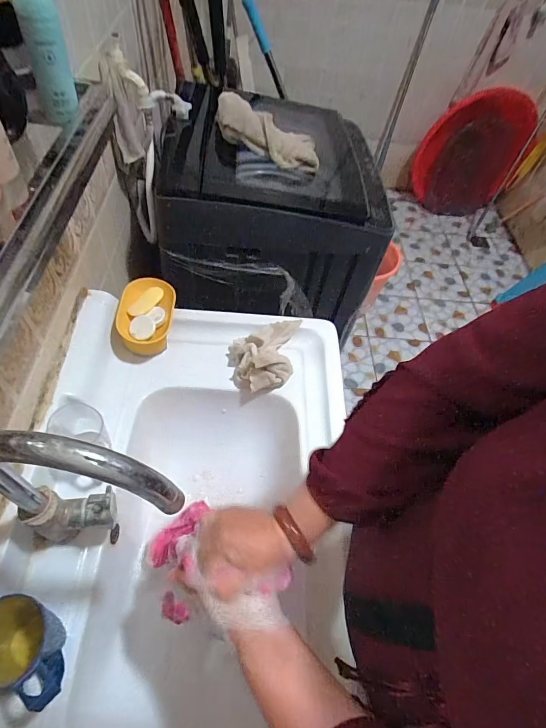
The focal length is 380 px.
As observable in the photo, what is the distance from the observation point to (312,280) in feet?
3.069

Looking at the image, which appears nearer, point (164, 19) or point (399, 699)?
point (399, 699)

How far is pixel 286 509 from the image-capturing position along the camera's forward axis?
405 millimetres

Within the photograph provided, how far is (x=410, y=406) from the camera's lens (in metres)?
0.345

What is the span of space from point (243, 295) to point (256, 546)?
27.08 inches

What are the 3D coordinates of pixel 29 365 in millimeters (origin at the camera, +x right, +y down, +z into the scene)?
(-343, 2, 505)

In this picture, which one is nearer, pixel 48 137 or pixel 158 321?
pixel 48 137

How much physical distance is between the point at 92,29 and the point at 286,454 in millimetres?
901

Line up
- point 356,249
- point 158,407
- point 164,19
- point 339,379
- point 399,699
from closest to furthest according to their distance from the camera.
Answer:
point 399,699
point 158,407
point 339,379
point 356,249
point 164,19

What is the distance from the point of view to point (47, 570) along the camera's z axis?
44.9cm

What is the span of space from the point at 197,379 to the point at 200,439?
0.112m

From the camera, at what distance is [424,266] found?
228.8cm

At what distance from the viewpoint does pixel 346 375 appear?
175.1cm

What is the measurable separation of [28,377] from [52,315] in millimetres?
114

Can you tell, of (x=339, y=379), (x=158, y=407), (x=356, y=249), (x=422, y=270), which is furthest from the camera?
(x=422, y=270)

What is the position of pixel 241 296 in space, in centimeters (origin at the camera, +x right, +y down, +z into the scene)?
(-8.2, -16.6, 95.7)

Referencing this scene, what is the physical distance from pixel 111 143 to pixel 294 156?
397 millimetres

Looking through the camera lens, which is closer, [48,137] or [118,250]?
[48,137]

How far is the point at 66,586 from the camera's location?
0.446m

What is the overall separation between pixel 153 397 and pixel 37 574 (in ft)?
1.014

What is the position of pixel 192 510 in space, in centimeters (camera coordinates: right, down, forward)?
(-12.7, 23.1, 56.6)

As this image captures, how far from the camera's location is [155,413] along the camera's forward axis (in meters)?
0.657

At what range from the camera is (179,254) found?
870 millimetres
